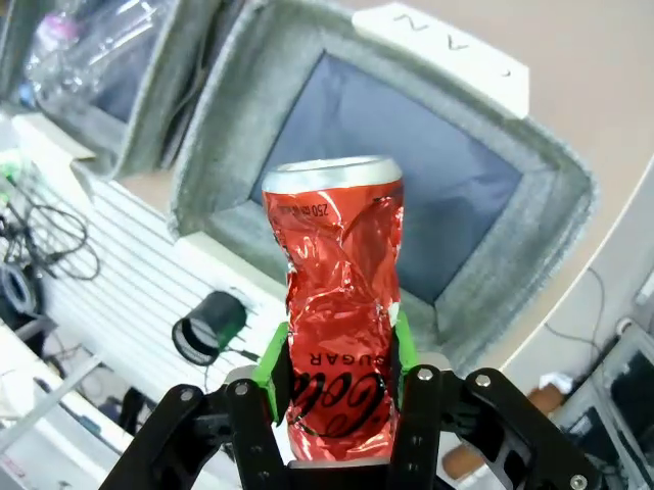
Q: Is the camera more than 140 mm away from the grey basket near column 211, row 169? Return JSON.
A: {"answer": true}
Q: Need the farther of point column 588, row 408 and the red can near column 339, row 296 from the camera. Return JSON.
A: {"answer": "point column 588, row 408"}
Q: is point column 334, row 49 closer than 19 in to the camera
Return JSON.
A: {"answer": true}
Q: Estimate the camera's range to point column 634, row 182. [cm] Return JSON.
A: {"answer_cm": 27.9}
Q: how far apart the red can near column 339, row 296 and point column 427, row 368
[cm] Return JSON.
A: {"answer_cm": 3.9}
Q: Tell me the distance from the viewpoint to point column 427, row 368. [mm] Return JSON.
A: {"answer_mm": 107}
